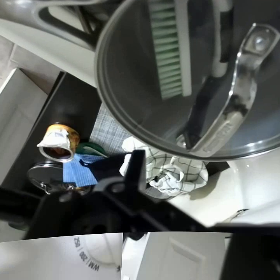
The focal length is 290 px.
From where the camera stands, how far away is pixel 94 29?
303 millimetres

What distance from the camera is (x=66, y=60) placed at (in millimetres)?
366

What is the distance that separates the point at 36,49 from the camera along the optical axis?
0.356 m

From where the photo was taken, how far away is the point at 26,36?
346 mm
